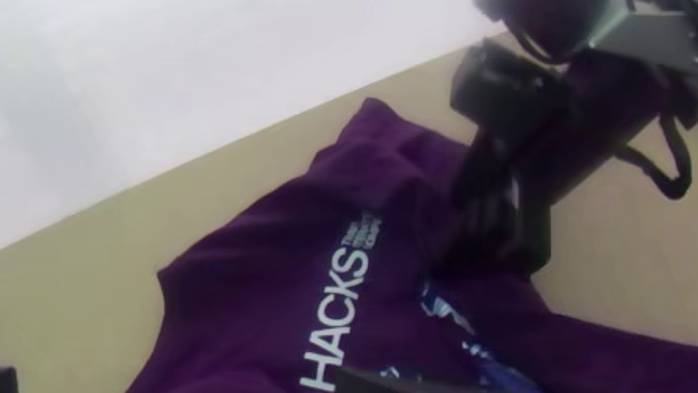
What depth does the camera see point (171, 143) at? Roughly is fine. 65 centimetres or so.
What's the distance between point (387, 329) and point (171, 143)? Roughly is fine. About 40 centimetres.
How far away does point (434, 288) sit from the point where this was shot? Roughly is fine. Estimated at 38 centimetres.
